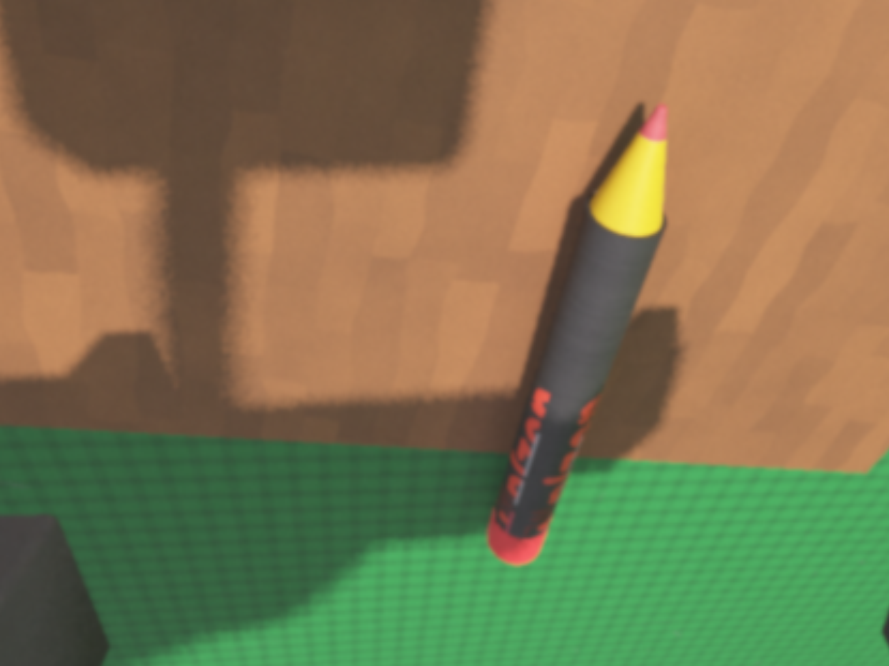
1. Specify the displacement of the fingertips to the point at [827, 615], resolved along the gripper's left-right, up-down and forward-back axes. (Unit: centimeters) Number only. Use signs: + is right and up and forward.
[+13.6, -19.0, +13.8]
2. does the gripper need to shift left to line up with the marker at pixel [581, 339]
no
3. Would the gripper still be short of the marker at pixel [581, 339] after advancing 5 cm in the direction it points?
yes
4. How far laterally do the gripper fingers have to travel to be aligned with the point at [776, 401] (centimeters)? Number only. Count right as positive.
+7.7
